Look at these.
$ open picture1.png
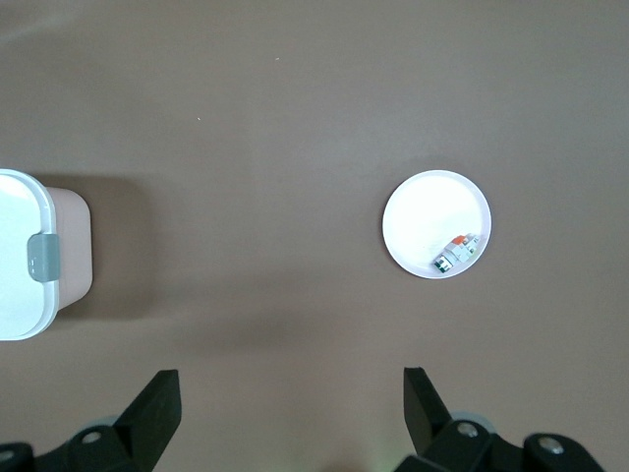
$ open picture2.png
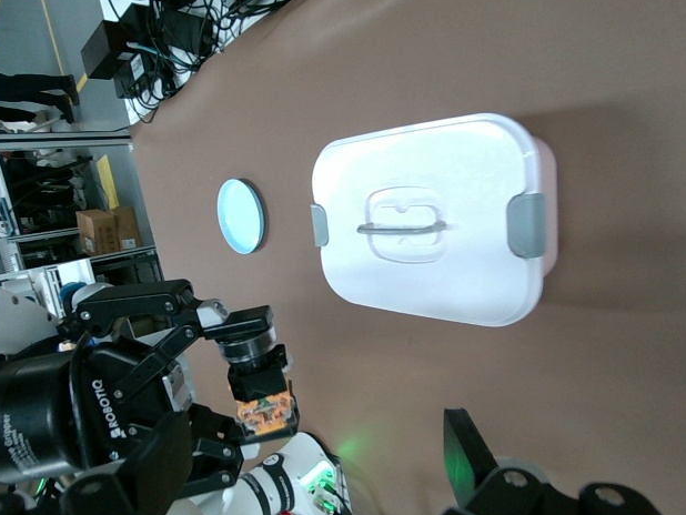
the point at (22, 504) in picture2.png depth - 10.3 cm
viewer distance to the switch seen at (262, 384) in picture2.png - 25.8 cm
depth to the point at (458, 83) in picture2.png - 61.5 cm
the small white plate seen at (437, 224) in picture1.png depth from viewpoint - 65.5 cm
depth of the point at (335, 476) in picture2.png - 101.3 cm
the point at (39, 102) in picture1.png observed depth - 64.8 cm
